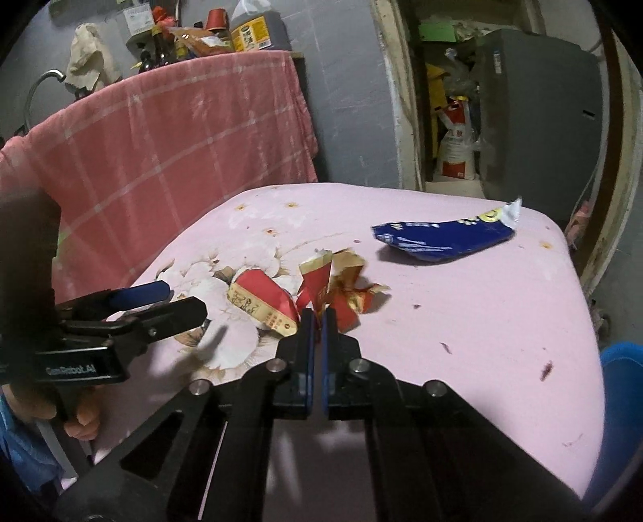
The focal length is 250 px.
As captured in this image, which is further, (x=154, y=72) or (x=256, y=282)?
(x=154, y=72)

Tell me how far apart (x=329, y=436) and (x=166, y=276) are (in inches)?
8.62

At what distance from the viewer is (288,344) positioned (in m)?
0.094

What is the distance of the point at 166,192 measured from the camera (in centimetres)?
28.9

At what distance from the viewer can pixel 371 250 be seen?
0.666 feet

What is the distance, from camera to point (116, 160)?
208 millimetres

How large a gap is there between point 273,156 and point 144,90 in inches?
11.32

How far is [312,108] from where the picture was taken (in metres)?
0.566

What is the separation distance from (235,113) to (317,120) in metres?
0.295

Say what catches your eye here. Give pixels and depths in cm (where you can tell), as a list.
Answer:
- pink checked cloth (181, 140): 28.3 cm
- crumpled blue snack wrapper (437, 238): 17.6 cm
- pink floral tabletop (482, 321): 11.9 cm
- grey cabinet (539, 100)

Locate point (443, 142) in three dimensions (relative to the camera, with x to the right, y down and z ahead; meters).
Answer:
(0.743, -0.662, 1.202)

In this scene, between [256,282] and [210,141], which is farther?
[210,141]

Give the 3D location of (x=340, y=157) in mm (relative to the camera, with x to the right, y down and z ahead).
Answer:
(66, -268, 636)

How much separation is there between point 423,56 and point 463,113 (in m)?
0.411

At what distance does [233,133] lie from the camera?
36.1 cm

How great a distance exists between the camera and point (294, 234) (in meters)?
0.243

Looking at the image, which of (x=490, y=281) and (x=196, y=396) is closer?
(x=196, y=396)

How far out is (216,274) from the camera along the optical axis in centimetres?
21.2
